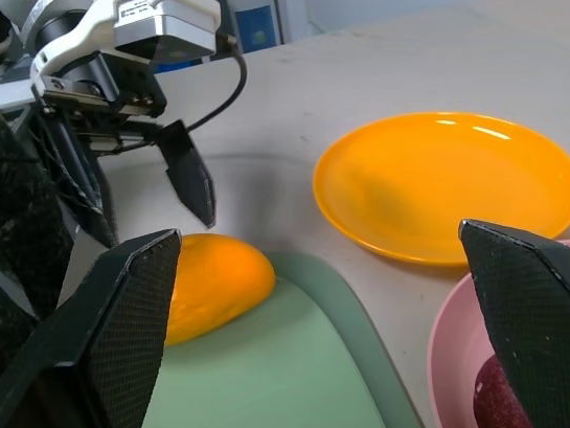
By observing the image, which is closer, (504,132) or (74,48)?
(74,48)

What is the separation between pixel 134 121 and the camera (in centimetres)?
25.8

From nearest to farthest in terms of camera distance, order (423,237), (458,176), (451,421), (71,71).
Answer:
1. (451,421)
2. (71,71)
3. (423,237)
4. (458,176)

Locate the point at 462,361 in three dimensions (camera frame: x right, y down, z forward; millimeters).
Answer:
(92, 77, 214)

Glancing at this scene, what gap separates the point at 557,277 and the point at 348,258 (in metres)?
0.224

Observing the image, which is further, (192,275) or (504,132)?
(504,132)

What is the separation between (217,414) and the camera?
21.6 cm

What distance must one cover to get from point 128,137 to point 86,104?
43 millimetres

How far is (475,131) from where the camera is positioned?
0.375 meters

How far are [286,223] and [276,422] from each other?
0.522 ft

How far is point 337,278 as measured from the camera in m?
0.272

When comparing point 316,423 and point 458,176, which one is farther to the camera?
point 458,176

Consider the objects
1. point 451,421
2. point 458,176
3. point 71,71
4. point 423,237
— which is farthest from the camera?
point 458,176

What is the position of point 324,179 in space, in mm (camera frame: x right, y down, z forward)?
(34, -29, 351)

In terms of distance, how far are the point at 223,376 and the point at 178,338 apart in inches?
1.33

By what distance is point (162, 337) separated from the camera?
0.285 ft

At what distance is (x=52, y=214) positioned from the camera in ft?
2.892

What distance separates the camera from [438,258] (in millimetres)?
262

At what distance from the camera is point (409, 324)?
24.4cm

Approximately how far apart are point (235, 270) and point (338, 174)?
0.536 feet

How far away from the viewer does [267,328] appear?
9.91 inches

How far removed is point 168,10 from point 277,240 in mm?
178

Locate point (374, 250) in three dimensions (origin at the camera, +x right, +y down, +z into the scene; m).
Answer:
(0.060, 0.024, 0.275)
